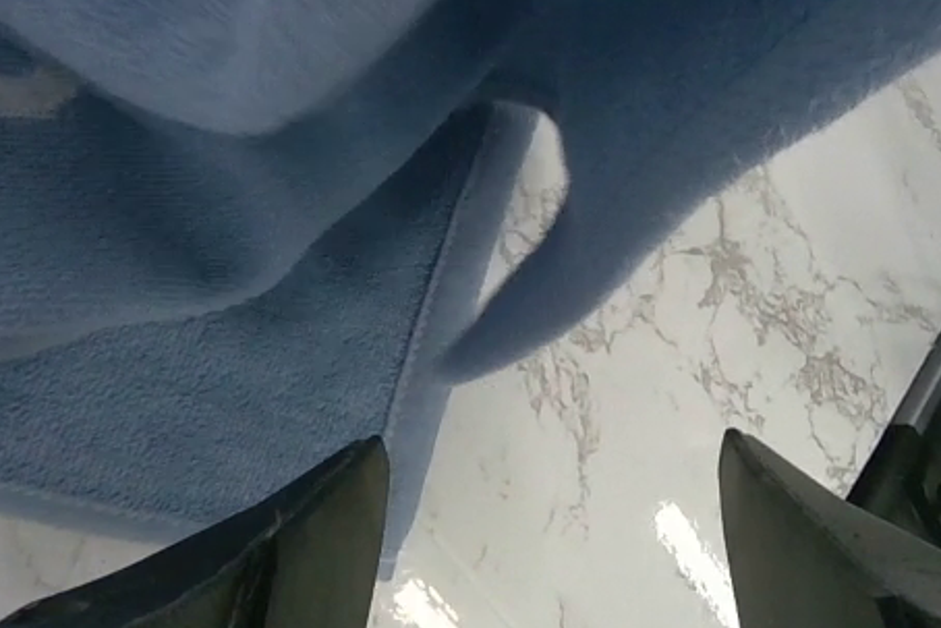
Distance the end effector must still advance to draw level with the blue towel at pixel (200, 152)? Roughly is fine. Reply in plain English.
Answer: Along where the gripper points, the separation between its tips and the blue towel at pixel (200, 152) is 62 millimeters.
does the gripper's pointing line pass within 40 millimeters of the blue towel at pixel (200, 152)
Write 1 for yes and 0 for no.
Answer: 0
